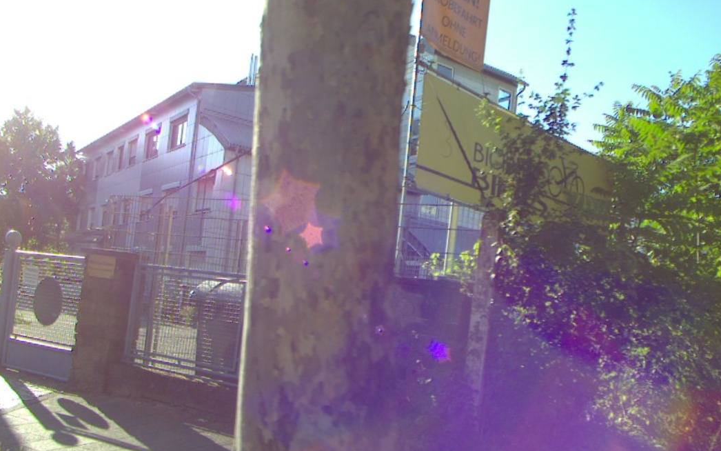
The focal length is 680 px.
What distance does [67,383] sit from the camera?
315 inches

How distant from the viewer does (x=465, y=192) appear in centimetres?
686

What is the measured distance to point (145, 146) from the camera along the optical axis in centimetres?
3918

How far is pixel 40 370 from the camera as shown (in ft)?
27.3

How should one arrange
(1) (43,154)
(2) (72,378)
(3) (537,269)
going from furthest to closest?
(1) (43,154) → (2) (72,378) → (3) (537,269)

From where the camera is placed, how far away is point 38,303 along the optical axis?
28.0 feet

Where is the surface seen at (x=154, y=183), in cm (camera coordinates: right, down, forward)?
(-1100, -209, 3647)

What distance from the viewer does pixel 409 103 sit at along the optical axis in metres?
2.47

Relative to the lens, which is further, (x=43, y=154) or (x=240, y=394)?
(x=43, y=154)

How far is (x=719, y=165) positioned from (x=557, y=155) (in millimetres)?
1475

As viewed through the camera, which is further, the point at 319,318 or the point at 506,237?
the point at 506,237

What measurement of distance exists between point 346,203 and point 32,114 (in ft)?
183

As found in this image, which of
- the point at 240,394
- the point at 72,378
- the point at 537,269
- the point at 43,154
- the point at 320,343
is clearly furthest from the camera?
the point at 43,154

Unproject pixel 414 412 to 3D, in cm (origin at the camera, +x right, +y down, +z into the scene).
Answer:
(44, 146, 541)

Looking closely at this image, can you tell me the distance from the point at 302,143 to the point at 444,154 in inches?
171

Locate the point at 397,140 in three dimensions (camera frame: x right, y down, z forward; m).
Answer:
(0.13, -0.29, 2.54)

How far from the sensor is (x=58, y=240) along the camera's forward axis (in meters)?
52.7

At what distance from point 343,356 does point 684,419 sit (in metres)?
7.09

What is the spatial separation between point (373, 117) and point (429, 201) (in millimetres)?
3611

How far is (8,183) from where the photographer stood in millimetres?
46619

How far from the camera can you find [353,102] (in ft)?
7.92

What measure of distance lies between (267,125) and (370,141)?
38 centimetres

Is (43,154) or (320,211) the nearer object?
(320,211)
